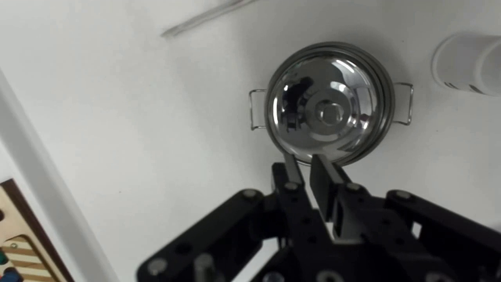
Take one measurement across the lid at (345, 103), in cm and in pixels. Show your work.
Real size ≈ 9.3 cm
Opposite edges: (266, 101), (393, 105)
Size in the image = √((393 - 266)² + (105 - 101)²) = 127 px
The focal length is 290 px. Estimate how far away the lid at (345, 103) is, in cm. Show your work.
Depth = focal length × real size / size in the image = 290 × 9.3 / 127 = 21.2 cm
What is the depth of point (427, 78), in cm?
24.3
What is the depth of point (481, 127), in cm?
25.2
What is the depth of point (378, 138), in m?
0.216
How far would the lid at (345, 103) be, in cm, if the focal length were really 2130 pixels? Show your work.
Depth = focal length × real size / size in the image = 2130 × 9.3 / 127 = 156.0 cm
